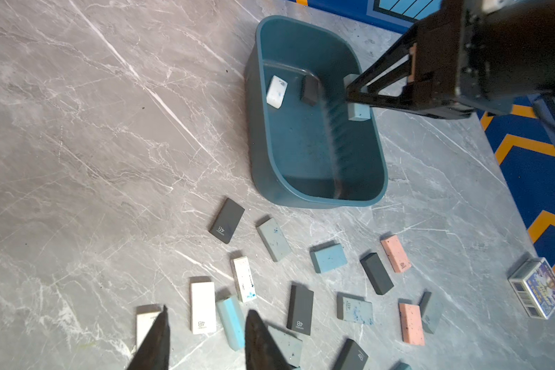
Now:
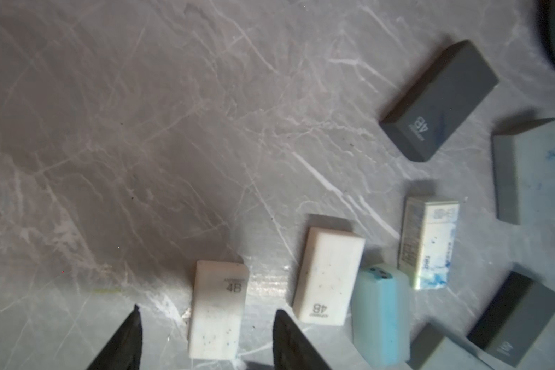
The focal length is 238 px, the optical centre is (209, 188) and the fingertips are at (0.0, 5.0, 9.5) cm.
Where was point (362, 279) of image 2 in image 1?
[218, 302]
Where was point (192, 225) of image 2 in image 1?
[132, 295]
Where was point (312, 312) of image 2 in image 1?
[198, 326]
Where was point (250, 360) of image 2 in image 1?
out of view
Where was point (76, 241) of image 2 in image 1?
[70, 318]
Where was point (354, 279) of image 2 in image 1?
[214, 304]
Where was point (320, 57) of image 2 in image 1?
[178, 211]
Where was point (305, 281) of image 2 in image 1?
[192, 311]
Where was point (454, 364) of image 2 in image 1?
[279, 340]
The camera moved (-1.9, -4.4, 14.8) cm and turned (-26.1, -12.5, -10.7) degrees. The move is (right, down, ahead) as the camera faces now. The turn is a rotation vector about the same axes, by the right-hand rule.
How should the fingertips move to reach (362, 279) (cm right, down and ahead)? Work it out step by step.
Match in image 1: (218, 302)
Lens distortion: small
Corrected for the turn = (218, 302) rotated by (26.1, 12.5, 10.7) degrees = (258, 192)
Shift in x = 258 − 362 = -104 px
Pixels from centre = 258 − 209 = 49 px
Depth = (focal length × move right − pixels from centre × move ahead) ÷ shift = (238 × (-1.9) − 49 × 14.8) ÷ (-104) = (-452.2 − 725.2) ÷ (-104) = -1177.4 ÷ (-104) = 11.3 cm
Right of the camera ≈ 7.3 cm
Down from the camera ≈ 4.0 cm
Offset = (right, down, depth) − fingertips = (7.3, 4.0, 11.3) − (0.0, 5.0, 9.5) = (7.3, -1.0, 1.8) cm
Would the fingertips close on that exact spot? no
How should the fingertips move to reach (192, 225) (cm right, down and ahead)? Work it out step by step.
Match in image 1: (132, 295)
Lens distortion: small, but non-square pixels can throw off triangulation
Depth ≈ 11.5 cm
Right of the camera = (x − centre x) × depth ÷ focal length = (192 − 209) × 11.5 ÷ 238 = -0.8 cm
Down from the camera = (y − centre y) × depth ÷ focal length = (225 − 188) × 11.5 ÷ 238 = 1.8 cm
Offset = (right, down, depth) − fingertips = (-0.8, 1.8, 11.5) − (0.0, 5.0, 9.5) = (-0.8, -3.2, 2.0) cm
Would the fingertips close on that exact spot? no
